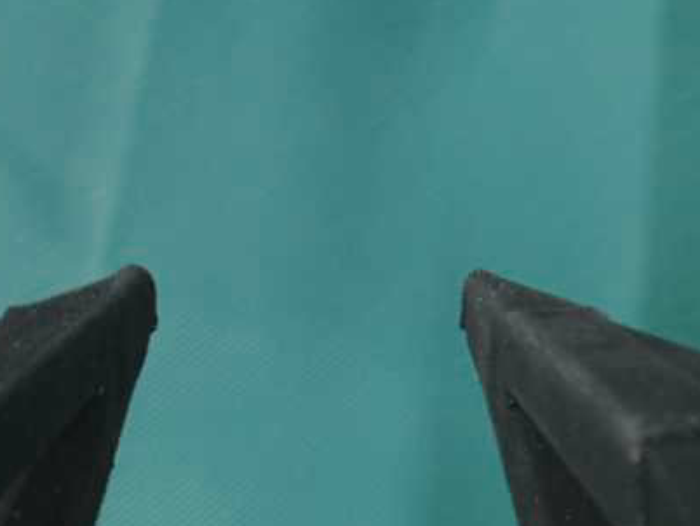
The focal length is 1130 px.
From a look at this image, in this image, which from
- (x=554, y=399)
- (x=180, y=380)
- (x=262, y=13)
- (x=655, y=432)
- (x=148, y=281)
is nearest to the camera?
(x=655, y=432)

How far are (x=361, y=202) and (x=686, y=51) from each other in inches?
3.42

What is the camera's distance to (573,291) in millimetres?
253

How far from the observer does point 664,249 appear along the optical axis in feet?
0.843

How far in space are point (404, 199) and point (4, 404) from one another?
16.5cm

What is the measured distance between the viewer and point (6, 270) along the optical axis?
0.244 meters

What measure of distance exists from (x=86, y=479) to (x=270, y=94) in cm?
14.6

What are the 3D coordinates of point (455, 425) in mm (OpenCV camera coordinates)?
(23, 35, 244)

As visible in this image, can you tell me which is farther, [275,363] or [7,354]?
[275,363]

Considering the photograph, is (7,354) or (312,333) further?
(312,333)

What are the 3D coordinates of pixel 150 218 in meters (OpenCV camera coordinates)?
(-0.044, -0.010, 0.249)

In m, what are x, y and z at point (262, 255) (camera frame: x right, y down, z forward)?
(-0.019, -0.002, 0.249)

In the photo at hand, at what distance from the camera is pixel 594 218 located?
0.258m

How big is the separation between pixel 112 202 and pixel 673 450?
0.591 feet

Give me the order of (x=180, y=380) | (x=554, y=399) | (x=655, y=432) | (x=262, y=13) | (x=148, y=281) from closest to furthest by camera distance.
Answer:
(x=655, y=432)
(x=554, y=399)
(x=148, y=281)
(x=180, y=380)
(x=262, y=13)

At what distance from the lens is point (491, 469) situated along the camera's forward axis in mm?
243

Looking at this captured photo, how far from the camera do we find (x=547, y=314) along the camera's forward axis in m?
0.128

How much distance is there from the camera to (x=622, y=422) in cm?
9.8

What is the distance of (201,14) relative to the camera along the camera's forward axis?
0.858 ft

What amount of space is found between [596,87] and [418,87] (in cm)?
4.2

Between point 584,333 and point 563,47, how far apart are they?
16.0 cm

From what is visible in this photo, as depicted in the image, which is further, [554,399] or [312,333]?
[312,333]

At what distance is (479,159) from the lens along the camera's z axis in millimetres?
259
